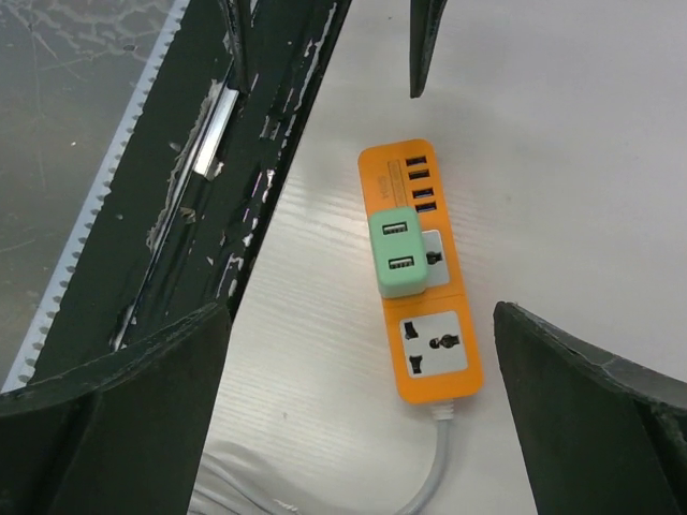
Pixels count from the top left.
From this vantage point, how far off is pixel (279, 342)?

0.302 m

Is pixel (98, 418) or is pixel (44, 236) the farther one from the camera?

pixel (44, 236)

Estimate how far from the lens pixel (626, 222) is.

0.294 m

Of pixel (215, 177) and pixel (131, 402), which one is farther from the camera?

pixel (215, 177)

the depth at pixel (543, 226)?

0.299 m

